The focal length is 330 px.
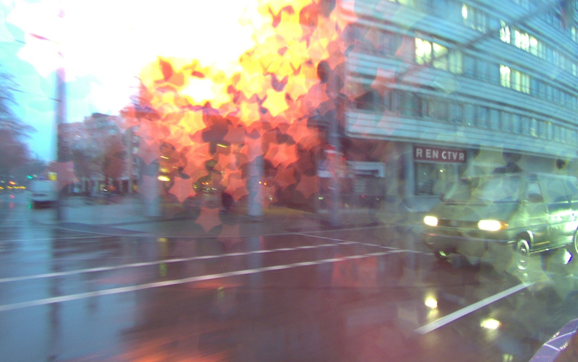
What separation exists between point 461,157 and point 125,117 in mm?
21561

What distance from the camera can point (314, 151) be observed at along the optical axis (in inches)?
791

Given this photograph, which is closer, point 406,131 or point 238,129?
point 238,129

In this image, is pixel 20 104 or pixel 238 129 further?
pixel 20 104

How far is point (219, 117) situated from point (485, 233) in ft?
42.9

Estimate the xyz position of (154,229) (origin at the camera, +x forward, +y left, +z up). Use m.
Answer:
(12.97, 5.31, -1.83)

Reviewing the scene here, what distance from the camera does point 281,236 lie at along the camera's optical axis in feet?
37.7

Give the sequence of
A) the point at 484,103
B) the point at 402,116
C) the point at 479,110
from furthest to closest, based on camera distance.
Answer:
the point at 479,110 → the point at 484,103 → the point at 402,116

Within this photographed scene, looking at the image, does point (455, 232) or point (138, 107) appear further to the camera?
point (138, 107)

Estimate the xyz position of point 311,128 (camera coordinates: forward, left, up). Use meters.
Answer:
(18.76, -1.31, 2.87)

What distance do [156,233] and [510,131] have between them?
25.0 metres

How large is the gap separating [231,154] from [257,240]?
377 inches

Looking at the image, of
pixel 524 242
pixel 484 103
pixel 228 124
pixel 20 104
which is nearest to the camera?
pixel 524 242

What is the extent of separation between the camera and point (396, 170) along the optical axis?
67.9ft

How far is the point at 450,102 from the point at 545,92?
1282 centimetres

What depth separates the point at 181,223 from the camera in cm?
1457

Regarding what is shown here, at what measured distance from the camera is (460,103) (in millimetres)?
22082

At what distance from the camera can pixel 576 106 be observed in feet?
102

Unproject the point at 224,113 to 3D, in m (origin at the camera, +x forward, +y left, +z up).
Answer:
(17.33, 3.42, 3.43)

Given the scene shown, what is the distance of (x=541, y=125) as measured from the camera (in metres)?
27.1

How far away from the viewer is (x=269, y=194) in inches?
1071

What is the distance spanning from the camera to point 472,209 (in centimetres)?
649

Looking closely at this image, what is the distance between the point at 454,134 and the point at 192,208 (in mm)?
17472
